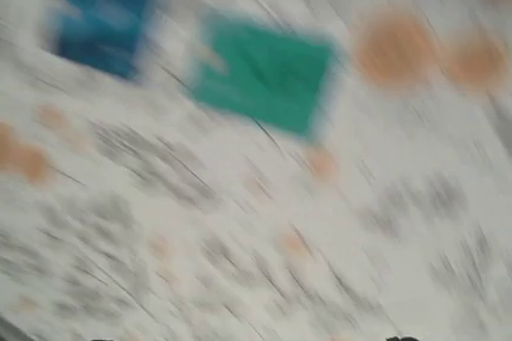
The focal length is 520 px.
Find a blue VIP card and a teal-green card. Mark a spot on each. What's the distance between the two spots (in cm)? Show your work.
Blue VIP card: pixel (103, 23), depth ≈ 33.3 cm
Teal-green card: pixel (266, 66), depth ≈ 28.6 cm
Offset in the image plane ≈ 11.1 cm
Depth offset = 33.3 − 28.6 = 4.7 cm
Total distance = √(offset in the image plane² + depth offset²) = √(11.1² + 4.7²) = 12.1 cm
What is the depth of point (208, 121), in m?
0.303
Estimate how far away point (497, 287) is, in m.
0.239
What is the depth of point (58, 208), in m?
0.359
